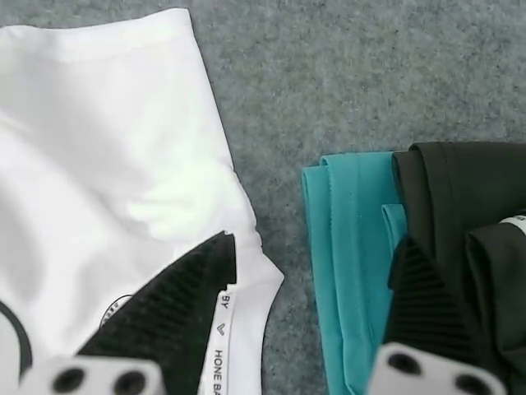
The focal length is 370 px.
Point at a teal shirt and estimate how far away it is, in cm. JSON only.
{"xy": [348, 246], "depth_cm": 18.1}
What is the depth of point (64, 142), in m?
0.183
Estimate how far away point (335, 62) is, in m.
0.201
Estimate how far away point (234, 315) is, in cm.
18.0
